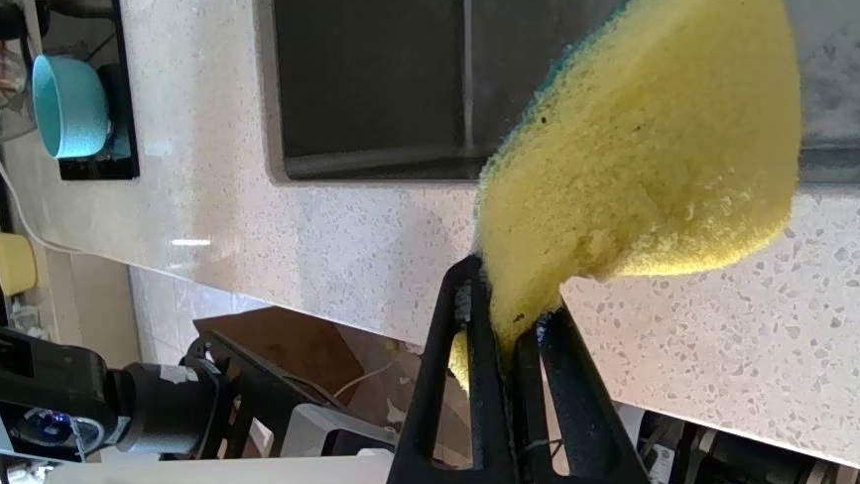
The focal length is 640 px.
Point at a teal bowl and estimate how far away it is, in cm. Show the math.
Location: (70, 102)
Opposite edges: (66, 57), (75, 157)
Size in pixels = √((75 - 66)² + (157 - 57)²) = 100 px
Physical size ≈ 11.0 cm
Depth = focal length × physical size / size in pixels = 640 × 11.0 / 100 = 70.4 cm
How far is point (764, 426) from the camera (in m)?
0.255
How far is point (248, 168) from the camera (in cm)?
53.1
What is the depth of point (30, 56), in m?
0.944
